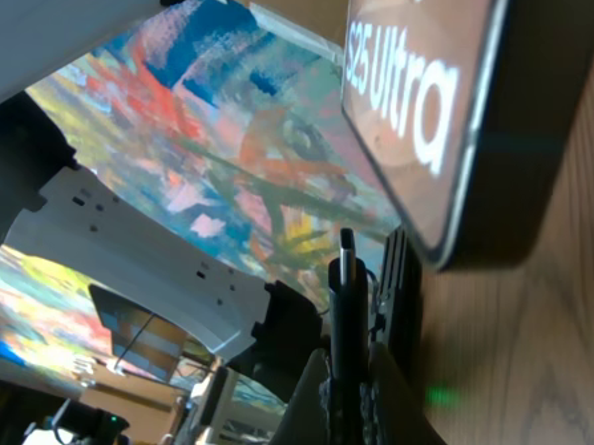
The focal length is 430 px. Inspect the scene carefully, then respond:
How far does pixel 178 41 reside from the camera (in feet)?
2.854

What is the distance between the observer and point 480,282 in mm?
366

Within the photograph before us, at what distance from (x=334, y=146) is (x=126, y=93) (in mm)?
492

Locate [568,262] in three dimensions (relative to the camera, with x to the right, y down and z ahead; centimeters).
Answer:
(18.4, 2.7, 27.6)

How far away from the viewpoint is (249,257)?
148.8cm

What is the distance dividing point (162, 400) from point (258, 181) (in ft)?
10.120

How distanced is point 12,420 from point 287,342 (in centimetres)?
501.6

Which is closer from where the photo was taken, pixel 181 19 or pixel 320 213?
pixel 181 19

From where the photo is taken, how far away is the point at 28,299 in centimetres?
257.8

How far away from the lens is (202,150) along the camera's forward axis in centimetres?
111.3

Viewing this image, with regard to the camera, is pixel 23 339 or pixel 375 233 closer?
pixel 375 233

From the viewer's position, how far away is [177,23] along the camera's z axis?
0.837 meters

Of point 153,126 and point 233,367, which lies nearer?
point 233,367

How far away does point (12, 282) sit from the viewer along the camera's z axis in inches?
95.36

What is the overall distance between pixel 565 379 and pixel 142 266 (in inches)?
11.84

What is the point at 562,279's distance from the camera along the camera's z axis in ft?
0.903

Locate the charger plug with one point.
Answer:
[346,270]

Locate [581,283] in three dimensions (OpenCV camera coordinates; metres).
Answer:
(0.182, 0.039, 0.260)
